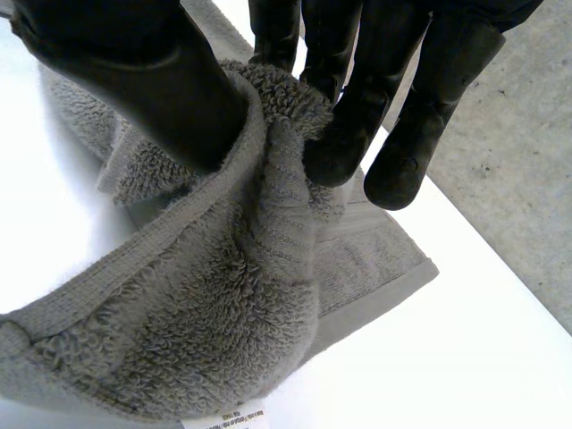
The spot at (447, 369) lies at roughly three hundred forty-one millimetres from the camera.
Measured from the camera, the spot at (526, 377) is three hundred ninety-four millimetres away.
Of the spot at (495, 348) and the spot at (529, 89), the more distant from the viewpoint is the spot at (529, 89).
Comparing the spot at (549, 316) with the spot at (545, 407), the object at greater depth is the spot at (549, 316).
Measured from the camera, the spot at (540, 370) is four hundred eighteen millimetres away.
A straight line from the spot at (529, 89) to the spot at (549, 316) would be three hundred forty millimetres long.
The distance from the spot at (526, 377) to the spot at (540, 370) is forty millimetres.
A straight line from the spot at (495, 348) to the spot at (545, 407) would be seventy-one millimetres long.
